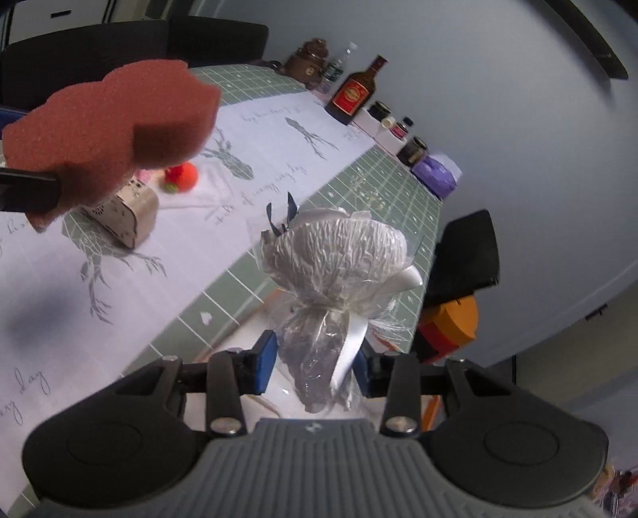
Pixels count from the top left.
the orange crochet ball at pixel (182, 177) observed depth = 37cm.
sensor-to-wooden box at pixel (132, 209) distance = 27cm.
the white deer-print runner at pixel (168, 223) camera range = 36cm.
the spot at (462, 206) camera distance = 102cm.
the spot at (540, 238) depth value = 92cm.
